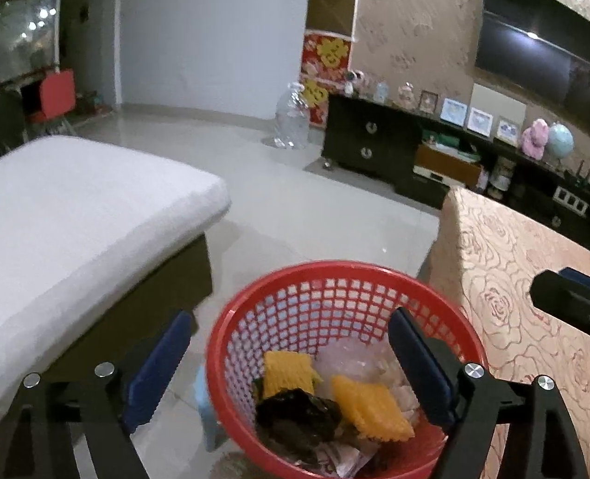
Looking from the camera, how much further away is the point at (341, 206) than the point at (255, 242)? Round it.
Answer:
27 cm
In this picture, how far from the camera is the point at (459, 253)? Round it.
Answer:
41 cm
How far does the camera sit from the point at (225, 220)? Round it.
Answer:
111 cm
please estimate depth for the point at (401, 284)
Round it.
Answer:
26 cm
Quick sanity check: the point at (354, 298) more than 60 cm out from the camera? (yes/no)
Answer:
No
